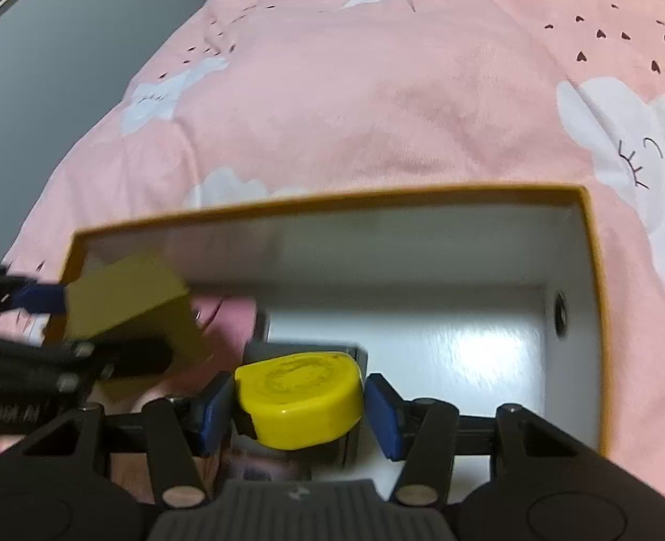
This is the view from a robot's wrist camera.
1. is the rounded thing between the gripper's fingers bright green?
no, it's bright yellow.
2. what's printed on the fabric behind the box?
it has little dark hearts and white shapes, some with sleepy faces.
3. Please verify whether the lens is less than 62 millimetres from the open cardboard box at pixel [592, 312]. Return a boolean.
False
4. Tell me: pixel [280, 153] or the yellow tape measure at pixel [302, 397], which is nearer the camera? Answer in a sentence.
I'd say the yellow tape measure at pixel [302, 397].
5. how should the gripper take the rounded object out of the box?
grip its sides and lift straight up
6. What is the distance between the yellow tape measure at pixel [302, 397] and the open cardboard box at pixel [592, 312], measured point to point? In millimeters, please. Answer in a sentence.
I get 115 millimetres.
